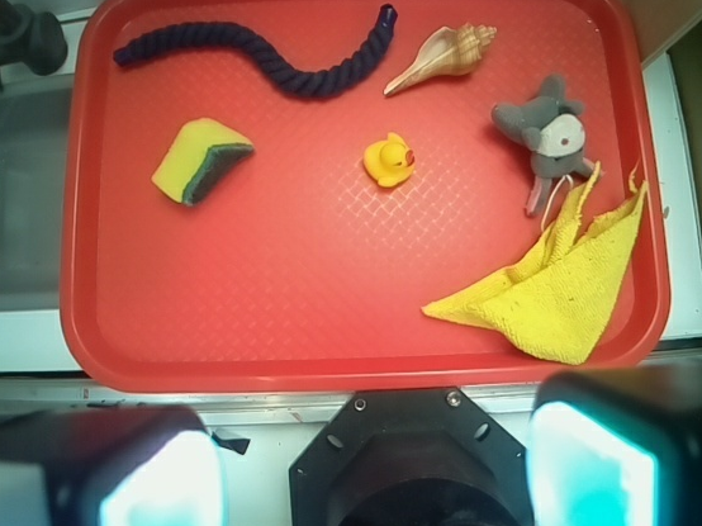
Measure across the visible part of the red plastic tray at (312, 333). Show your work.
Real span ≈ 40.4 cm
Opposite edges: (65, 187), (654, 166)
Span in pixels = √((654 - 65)² + (187 - 166)²) = 589 px
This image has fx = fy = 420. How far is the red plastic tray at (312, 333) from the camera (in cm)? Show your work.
Depth = focal length × real span / span in pixels = 420 × 40.4 / 589 = 28.8 cm
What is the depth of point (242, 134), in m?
0.289
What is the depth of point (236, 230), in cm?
28.2
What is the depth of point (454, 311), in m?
0.273
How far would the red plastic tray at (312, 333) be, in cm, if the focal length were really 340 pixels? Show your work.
Depth = focal length × real span / span in pixels = 340 × 40.4 / 589 = 23.3 cm
